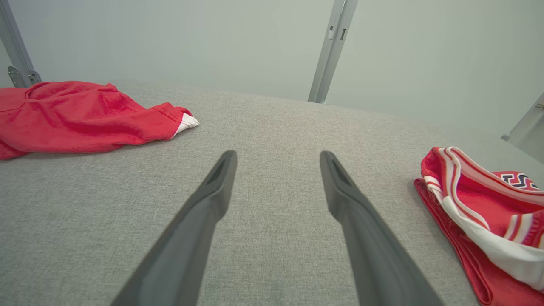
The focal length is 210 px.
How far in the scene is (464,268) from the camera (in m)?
0.187

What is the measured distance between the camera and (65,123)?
0.227 metres

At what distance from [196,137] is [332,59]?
2.038 feet

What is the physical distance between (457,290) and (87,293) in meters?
0.298

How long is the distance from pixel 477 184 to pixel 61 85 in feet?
1.766

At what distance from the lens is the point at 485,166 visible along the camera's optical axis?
34.4 cm

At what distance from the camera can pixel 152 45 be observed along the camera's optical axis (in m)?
0.652

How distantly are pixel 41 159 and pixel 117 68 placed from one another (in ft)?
2.017

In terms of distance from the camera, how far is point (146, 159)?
232 millimetres

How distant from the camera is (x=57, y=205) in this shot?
0.175 meters

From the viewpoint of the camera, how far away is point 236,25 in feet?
2.093

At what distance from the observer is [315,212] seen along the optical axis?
210mm

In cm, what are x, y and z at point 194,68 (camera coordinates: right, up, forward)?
(-26.9, 26.4, 70.6)

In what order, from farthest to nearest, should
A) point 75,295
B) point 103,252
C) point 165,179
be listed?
point 165,179
point 103,252
point 75,295

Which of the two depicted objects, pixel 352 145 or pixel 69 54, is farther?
pixel 69 54

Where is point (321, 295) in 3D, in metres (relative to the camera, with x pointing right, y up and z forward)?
(0.038, -0.117, 0.158)

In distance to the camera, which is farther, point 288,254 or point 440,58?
point 440,58

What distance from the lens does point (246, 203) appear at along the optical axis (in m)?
0.206

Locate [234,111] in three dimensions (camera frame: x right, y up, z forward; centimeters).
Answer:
(-6.4, 5.8, 35.2)

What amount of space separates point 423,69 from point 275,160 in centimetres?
80.4

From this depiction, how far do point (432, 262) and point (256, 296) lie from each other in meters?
0.167

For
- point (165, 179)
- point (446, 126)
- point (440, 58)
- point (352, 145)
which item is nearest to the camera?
point (165, 179)

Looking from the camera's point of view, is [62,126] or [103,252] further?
[62,126]
